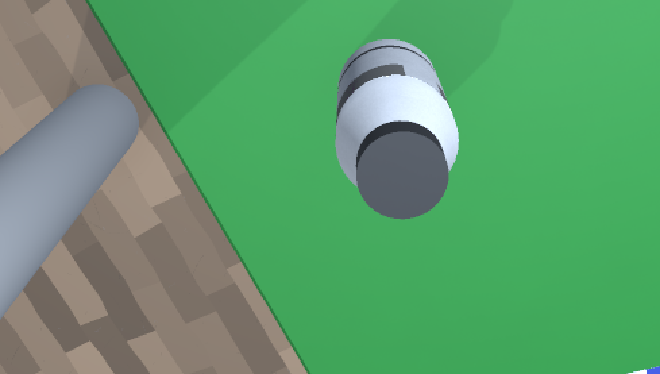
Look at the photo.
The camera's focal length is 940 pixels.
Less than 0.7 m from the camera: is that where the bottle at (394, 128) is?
Yes.
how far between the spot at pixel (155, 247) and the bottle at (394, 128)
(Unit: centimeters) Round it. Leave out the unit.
89
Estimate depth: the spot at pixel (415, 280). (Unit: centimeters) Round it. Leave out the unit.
45
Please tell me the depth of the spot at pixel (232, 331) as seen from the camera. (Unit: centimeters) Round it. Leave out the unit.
120
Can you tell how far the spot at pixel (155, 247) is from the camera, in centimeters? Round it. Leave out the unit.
116
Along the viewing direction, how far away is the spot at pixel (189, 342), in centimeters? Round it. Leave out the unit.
120
